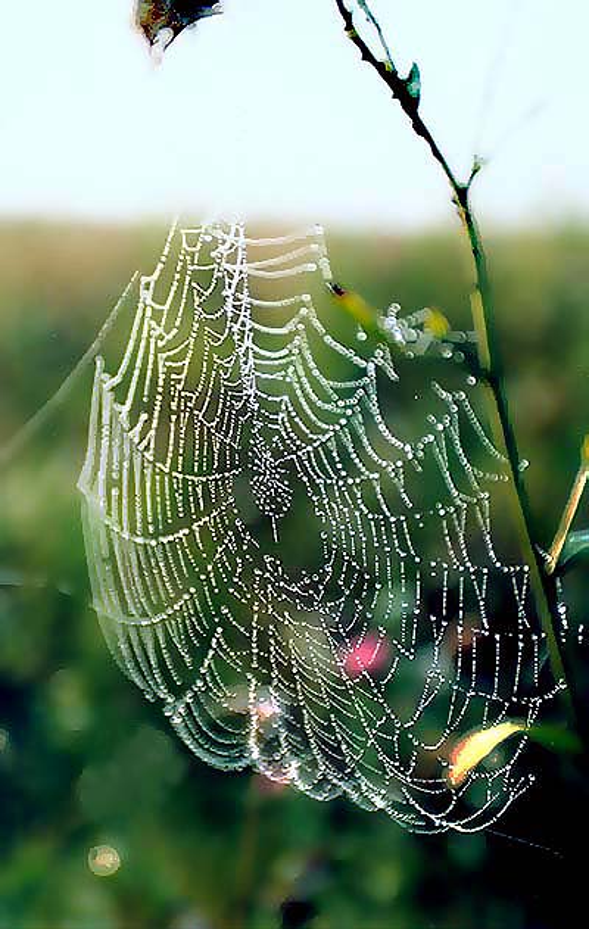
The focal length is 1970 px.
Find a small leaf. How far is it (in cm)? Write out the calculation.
Pixel: (477, 750)
Edges: (448, 773), (513, 722)
Span in pixels = sqrt((513 - 448)^2 + (773 - 722)^2) = 83 px
Real span ≈ 3.0 cm
Depth = focal length * real span / span in pixels = 1970 * 3.0 / 83 = 71.2 cm
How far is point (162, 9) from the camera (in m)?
0.647
